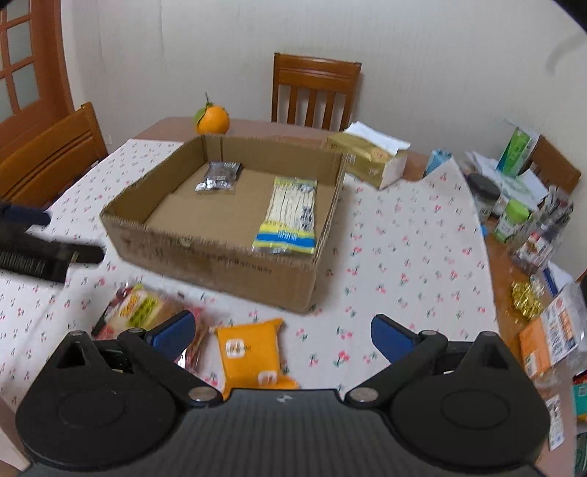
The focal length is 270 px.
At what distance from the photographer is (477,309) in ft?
0.944

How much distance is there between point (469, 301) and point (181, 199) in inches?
16.94

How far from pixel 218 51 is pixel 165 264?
126.8cm

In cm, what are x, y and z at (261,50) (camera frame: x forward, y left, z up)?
(101.3, 10.6, 93.3)

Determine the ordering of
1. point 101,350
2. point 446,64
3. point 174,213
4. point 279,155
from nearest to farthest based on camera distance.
1. point 101,350
2. point 174,213
3. point 279,155
4. point 446,64

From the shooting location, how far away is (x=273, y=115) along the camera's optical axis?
116.0 cm

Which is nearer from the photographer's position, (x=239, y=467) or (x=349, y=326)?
(x=239, y=467)

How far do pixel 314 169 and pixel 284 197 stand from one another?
88mm

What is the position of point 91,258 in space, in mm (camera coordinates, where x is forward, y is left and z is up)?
(177, 152, -6)

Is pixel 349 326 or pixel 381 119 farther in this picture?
pixel 381 119

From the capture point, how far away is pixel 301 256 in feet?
0.980

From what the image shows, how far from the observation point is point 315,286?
1.013 ft

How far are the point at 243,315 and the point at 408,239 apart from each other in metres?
0.257

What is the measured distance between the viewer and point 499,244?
1.265 ft

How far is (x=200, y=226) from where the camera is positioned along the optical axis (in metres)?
0.345

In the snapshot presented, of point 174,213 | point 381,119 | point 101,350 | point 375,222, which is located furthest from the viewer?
point 381,119

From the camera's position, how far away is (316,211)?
382 mm

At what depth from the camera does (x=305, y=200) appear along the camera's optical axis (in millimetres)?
373

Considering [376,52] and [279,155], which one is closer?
[279,155]

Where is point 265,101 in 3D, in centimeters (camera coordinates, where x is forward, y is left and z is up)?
(120.7, 9.3, 74.1)

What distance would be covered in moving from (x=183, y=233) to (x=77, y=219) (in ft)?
0.742

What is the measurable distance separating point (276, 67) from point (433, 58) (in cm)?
70.5

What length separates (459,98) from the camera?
911mm
